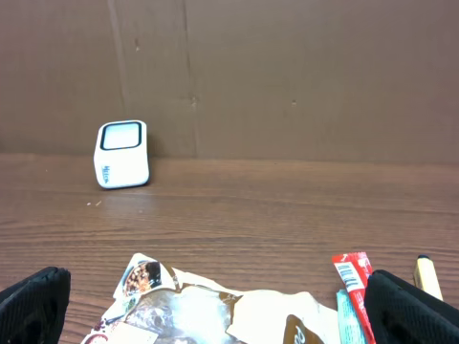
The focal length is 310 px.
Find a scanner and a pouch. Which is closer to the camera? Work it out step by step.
Scanner: at (121, 156), depth ≈ 52.4 cm
Pouch: at (211, 306), depth ≈ 26.6 cm
Comparison: 26.6 < 52.4
Answer: pouch
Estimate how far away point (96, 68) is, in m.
0.62
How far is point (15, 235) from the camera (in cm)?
43.5
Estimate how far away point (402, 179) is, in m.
0.52
